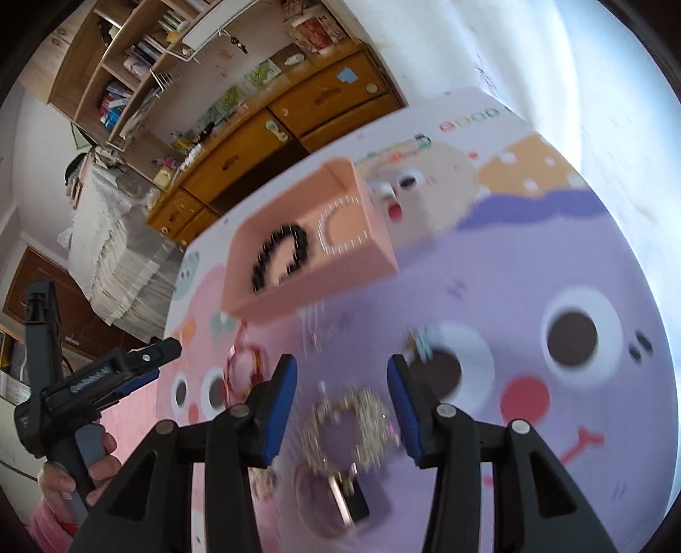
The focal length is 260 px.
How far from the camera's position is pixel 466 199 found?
0.653 feet

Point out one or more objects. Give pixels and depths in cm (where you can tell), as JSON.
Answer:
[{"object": "pink tray", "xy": [264, 304], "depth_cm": 23.4}, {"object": "gold sparkly bracelet", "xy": [347, 430]}, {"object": "red string bracelet", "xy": [245, 368]}, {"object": "black bead bracelet", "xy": [281, 255]}, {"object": "white pearl bracelet", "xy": [343, 230]}, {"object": "thin bangle", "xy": [326, 498]}]

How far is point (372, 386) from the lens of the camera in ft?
0.594

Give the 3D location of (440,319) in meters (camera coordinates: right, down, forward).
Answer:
(0.069, 0.019, 0.174)

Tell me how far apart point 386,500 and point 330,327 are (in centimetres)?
14.8

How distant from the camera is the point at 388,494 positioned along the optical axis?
0.137 m

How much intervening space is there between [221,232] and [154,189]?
877 mm

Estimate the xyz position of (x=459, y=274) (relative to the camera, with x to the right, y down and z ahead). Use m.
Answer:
(0.087, -0.014, 0.179)

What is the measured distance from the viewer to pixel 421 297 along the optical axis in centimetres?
18.9

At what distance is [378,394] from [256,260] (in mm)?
220

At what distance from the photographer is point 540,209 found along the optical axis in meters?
0.157

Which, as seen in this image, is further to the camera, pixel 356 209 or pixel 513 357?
pixel 356 209

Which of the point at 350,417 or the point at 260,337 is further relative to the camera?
the point at 260,337

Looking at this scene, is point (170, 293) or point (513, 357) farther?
point (170, 293)

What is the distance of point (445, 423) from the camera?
0.067 m

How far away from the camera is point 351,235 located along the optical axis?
0.815 ft

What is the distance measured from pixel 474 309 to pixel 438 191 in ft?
0.392

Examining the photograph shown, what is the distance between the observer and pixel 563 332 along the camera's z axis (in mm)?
121
